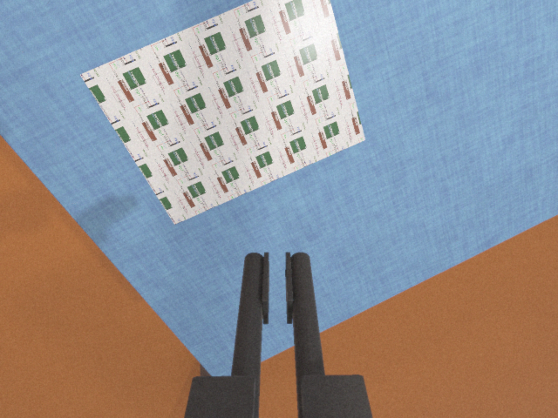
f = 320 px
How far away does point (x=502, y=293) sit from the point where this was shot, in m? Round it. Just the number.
1.99
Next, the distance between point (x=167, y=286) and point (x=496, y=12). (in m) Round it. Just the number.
0.60
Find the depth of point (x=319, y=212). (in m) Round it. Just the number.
0.49
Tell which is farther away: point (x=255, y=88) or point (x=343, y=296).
point (x=343, y=296)
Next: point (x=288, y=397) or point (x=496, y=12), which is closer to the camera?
point (x=496, y=12)
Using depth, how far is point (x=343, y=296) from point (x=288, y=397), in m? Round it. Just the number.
1.73
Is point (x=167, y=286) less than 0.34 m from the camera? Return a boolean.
False
